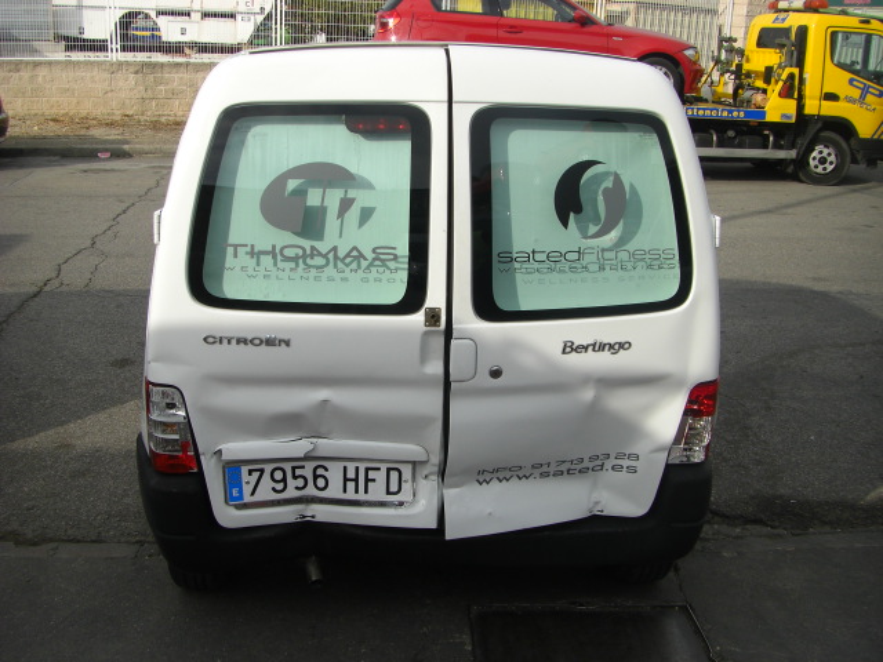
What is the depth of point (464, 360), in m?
2.620
